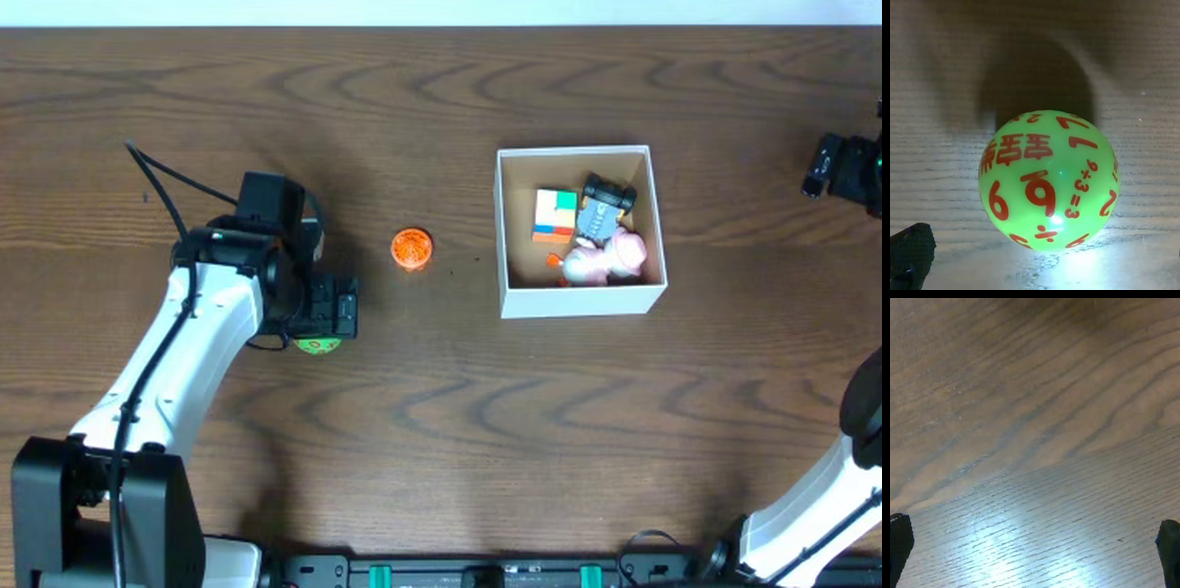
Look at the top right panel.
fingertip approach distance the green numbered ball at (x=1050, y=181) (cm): 1.0
